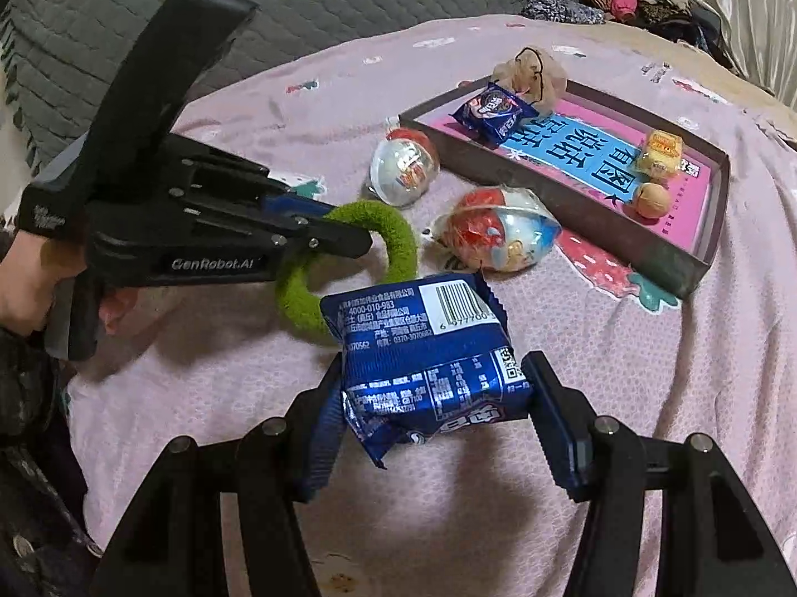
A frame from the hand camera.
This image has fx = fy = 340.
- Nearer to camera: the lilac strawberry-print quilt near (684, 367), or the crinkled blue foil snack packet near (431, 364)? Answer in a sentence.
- The lilac strawberry-print quilt and the crinkled blue foil snack packet near (431, 364) differ in depth, and the closer of them is the crinkled blue foil snack packet.
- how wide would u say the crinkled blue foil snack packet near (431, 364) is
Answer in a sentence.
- Measured across, the crinkled blue foil snack packet near (431, 364) comes to 0.055 meters.
